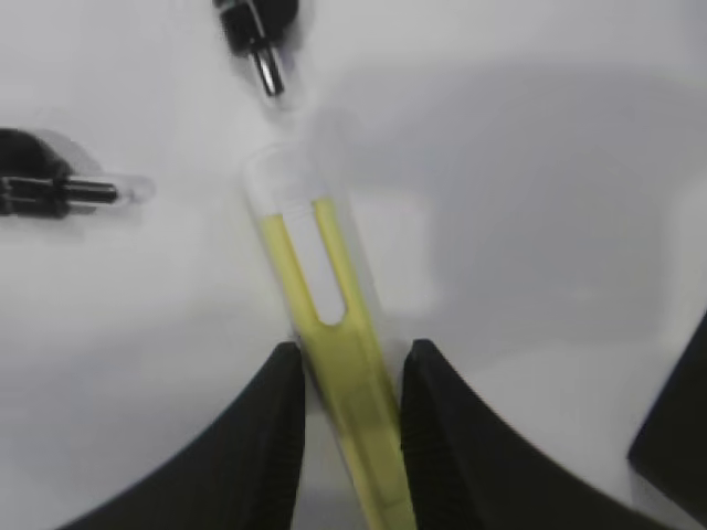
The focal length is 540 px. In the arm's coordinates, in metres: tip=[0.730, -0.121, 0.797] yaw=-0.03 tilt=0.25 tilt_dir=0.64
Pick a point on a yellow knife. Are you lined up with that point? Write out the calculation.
Yellow knife: at (337, 366)
Where the gripper would land: (350, 358)
Offset right in the picture ≈ -0.003 m
Offset up in the picture ≈ 0.000 m
Picture right, in the arm's axes = (cos(yaw), sin(yaw)) = (cos(-0.03), sin(-0.03)) = (1.000, -0.030)
Picture up, in the arm's axes = (-sin(yaw), cos(yaw)) = (0.030, 1.000)
Move = offset right × picture right + offset up × picture up = -0.003 × (1.000, -0.030) + 0.000 × (0.030, 1.000) = (-0.003, 0.000) m
Target = tip + move = (0.730, -0.121) + (-0.003, 0.000) = (0.727, -0.121) m
Length of the move = √((-0.003)² + 0.000²) = 0.003 m
Lined up (within 0.02 m)? 0.003 < 0.02, so yes
